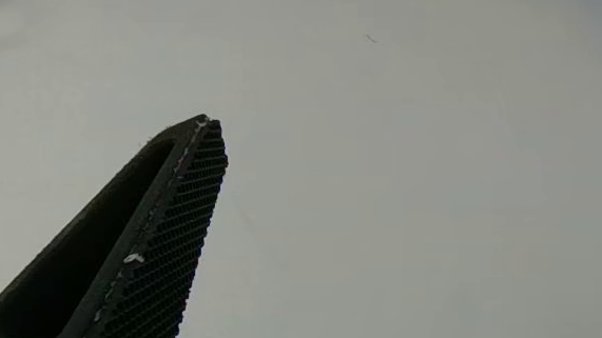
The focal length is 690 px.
I'd like to know the distance between pixel x=304, y=158 and pixel x=99, y=18. [cm]
Answer:
20.2 centimetres
Farther one, pixel x=577, y=96 or pixel x=111, y=56?
Answer:
pixel x=111, y=56
Tell me the distance from the camera to pixel x=11, y=145. [cm]
Answer:
36.8 centimetres
Depth of pixel x=304, y=158 from the viewer? [cm]
Answer:
34.1 centimetres
What's the distance from my viewpoint to pixel x=99, y=18? [cm]
Answer:
46.7 centimetres
Pixel x=507, y=45 or pixel x=237, y=296: which one is nearer the camera?
Answer:
pixel x=237, y=296
